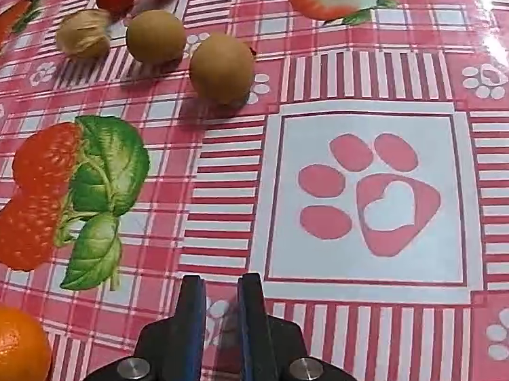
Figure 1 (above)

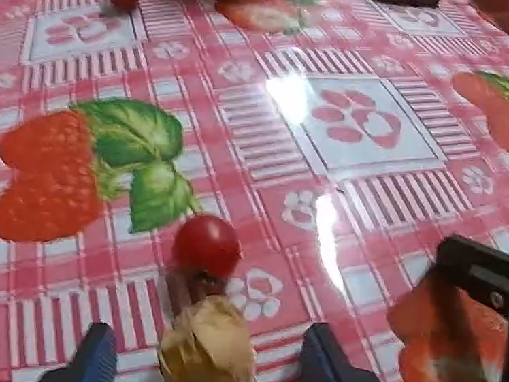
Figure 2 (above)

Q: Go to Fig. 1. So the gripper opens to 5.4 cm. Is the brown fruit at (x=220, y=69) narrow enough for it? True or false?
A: True
